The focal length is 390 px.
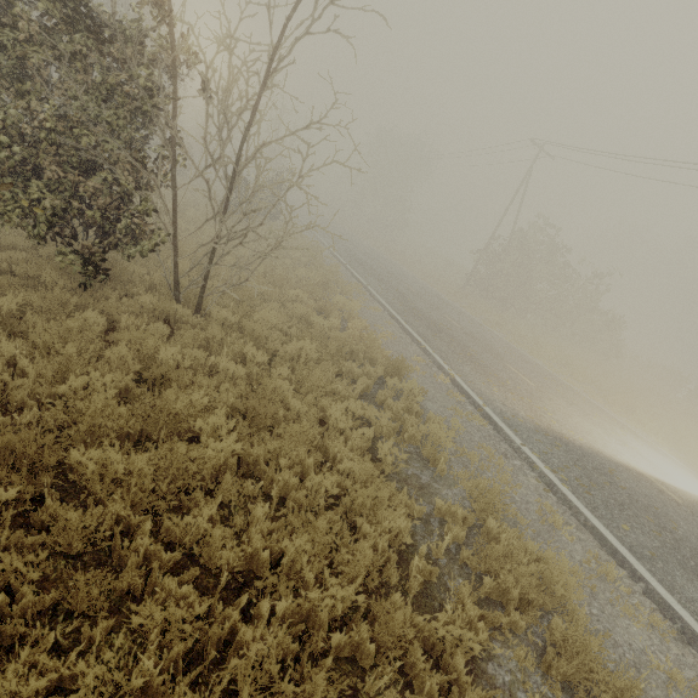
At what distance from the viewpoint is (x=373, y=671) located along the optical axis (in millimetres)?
3710

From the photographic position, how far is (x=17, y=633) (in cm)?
282

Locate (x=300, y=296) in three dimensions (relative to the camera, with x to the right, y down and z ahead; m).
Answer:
(-1.51, -1.64, 12.03)

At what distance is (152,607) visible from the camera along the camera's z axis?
299 centimetres

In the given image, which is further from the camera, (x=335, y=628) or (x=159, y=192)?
(x=159, y=192)

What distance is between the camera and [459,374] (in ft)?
37.9

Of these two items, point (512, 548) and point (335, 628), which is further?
point (512, 548)

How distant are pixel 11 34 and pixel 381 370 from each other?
321 inches

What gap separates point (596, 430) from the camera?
11.3m

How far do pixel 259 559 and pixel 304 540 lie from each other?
48 cm

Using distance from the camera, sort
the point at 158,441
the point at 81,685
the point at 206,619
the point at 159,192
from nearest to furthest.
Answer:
the point at 81,685 < the point at 206,619 < the point at 158,441 < the point at 159,192

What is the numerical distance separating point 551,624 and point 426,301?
16.8 metres

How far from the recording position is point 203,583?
3.82 m

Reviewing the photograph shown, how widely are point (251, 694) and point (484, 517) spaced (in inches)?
154

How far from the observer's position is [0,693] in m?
2.50

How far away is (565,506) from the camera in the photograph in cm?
725

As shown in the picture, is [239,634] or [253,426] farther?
[253,426]

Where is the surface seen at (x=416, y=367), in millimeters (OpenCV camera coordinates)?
(1907, 490, 10917)

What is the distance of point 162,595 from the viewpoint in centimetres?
336

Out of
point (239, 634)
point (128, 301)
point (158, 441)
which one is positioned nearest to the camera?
point (239, 634)

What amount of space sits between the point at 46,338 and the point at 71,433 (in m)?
1.69
